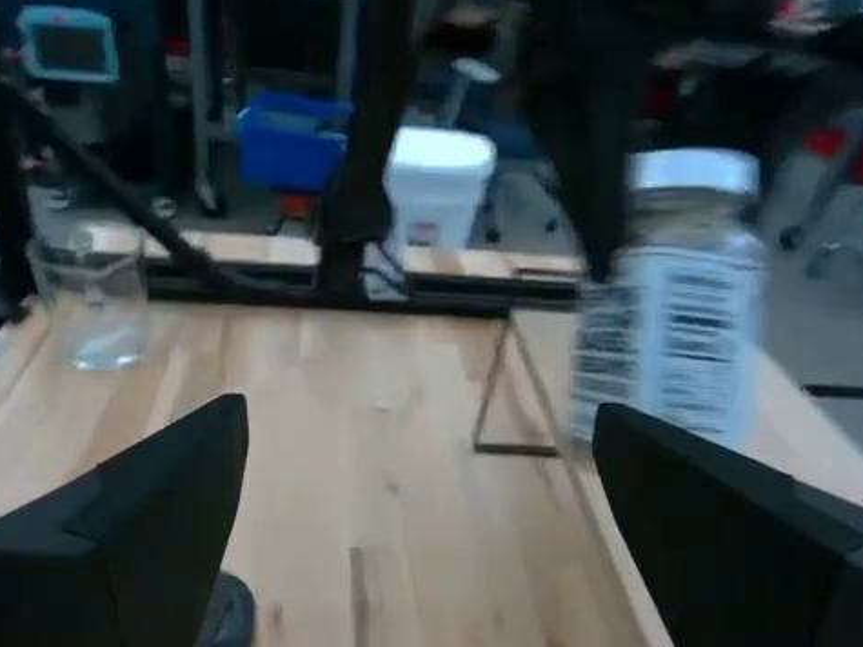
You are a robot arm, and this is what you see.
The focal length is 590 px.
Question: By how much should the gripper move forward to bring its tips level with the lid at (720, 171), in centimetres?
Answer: Close to 9.5 centimetres.

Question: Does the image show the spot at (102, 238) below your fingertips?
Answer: No.

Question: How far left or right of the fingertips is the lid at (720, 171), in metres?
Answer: About 0.100 metres right, I think.

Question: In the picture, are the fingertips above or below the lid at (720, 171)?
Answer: The fingertips appear below the lid at (720, 171) in the picture.

